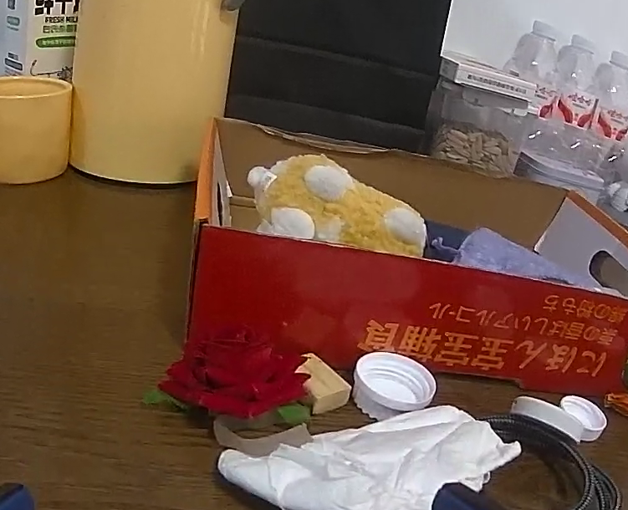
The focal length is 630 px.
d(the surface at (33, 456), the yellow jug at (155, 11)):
36.4 cm
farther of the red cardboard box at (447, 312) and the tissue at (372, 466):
The red cardboard box
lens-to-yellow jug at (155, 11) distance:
45.9 cm
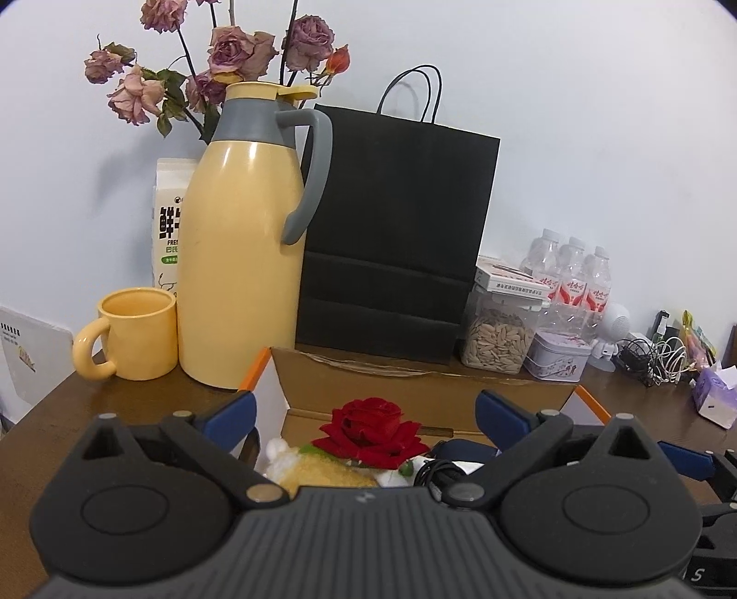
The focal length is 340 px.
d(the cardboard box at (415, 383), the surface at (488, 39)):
57.3 cm
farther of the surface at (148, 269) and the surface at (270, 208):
The surface at (148, 269)
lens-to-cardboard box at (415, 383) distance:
31.2 cm
